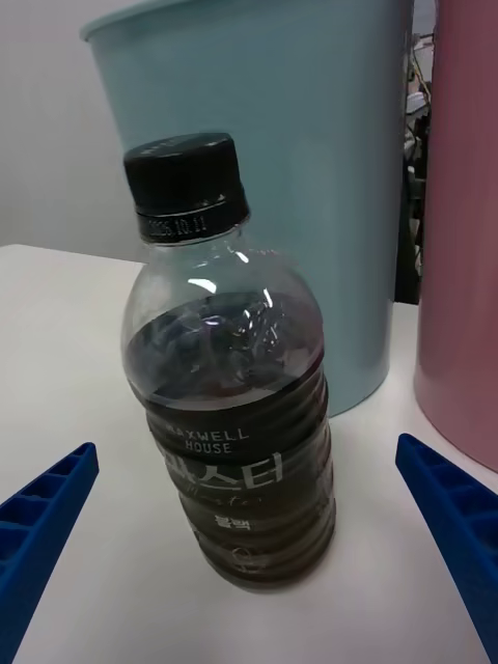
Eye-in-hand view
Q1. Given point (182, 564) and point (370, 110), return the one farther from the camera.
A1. point (182, 564)

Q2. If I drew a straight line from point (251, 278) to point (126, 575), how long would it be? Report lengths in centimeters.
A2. 16.8 cm

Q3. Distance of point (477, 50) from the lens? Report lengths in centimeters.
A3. 13.6 cm

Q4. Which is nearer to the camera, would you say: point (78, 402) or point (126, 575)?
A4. point (126, 575)

